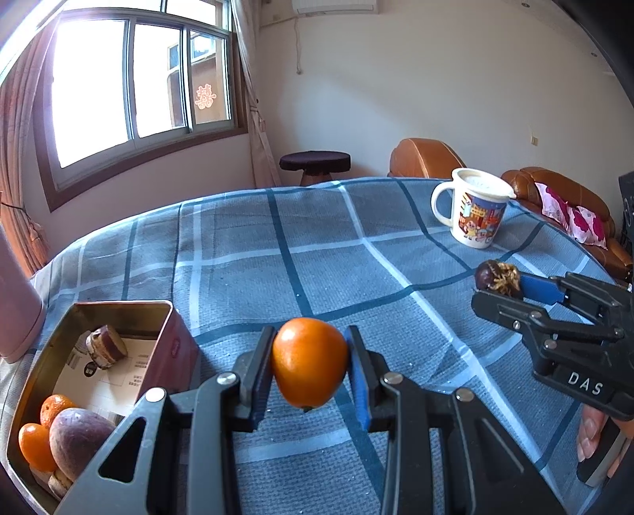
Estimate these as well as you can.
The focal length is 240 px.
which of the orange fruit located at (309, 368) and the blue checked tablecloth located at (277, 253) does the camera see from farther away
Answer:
the blue checked tablecloth
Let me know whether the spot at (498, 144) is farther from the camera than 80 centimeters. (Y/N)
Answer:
Y
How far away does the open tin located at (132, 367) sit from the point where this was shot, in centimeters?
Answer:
~15.8 centimeters
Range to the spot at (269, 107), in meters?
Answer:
~2.025 meters
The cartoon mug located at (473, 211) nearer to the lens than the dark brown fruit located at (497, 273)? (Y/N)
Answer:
N
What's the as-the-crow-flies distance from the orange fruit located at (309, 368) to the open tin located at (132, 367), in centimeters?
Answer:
~17.7 centimeters
